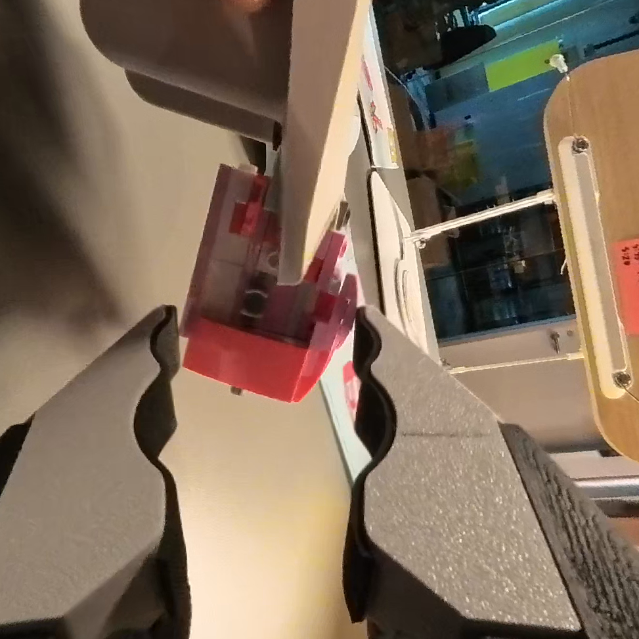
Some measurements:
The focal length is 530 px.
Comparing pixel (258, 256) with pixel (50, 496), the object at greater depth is pixel (258, 256).
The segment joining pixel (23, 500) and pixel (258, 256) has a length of 3.4 inches.
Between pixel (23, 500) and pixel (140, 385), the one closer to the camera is pixel (23, 500).
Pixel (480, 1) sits 146.8 inches from the camera.
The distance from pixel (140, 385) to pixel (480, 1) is 168.7 inches.
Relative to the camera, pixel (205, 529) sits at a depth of 7.1 inches.
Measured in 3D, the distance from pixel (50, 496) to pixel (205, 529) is 4.6 inches.
